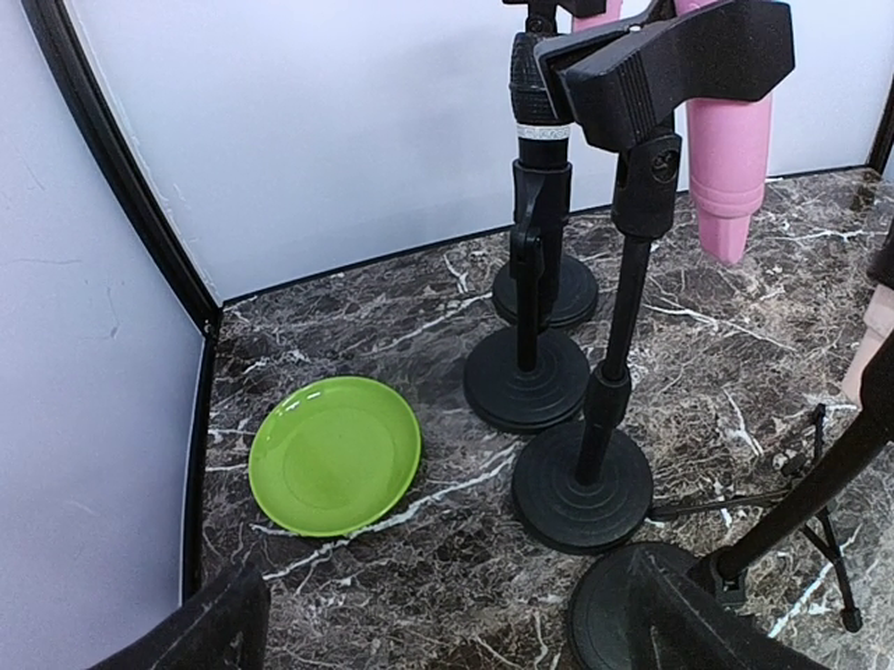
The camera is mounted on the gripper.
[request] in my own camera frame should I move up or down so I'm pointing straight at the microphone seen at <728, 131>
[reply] up
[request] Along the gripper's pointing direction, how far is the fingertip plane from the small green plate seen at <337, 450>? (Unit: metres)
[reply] 0.255 m
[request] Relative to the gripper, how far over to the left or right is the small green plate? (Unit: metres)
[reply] 0.086 m left
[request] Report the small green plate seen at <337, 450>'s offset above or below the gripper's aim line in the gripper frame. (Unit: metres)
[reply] 0.158 m down
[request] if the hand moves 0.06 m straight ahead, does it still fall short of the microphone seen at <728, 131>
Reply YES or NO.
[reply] YES
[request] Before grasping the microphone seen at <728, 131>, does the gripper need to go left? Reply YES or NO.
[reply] NO
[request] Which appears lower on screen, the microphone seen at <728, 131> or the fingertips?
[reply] the fingertips
